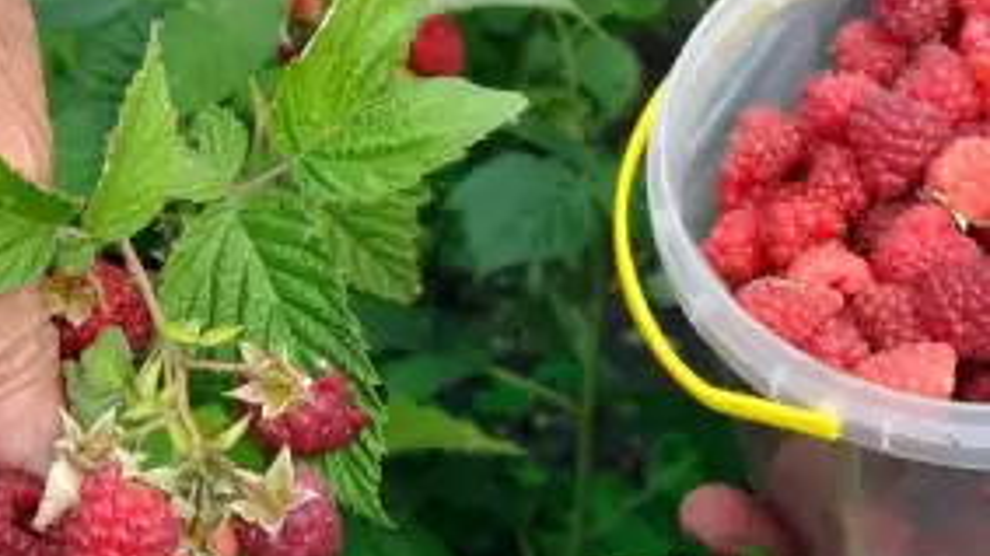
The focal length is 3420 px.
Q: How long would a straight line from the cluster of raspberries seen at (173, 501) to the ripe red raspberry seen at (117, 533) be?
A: 1.4 cm
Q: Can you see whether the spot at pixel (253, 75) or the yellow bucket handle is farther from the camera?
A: the spot at pixel (253, 75)
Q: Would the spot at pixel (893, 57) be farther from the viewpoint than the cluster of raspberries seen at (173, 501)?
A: yes
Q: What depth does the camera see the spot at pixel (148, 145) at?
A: 56.6 cm
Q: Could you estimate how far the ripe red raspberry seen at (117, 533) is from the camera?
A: 56.2 cm
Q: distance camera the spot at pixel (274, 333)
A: 56.9 cm
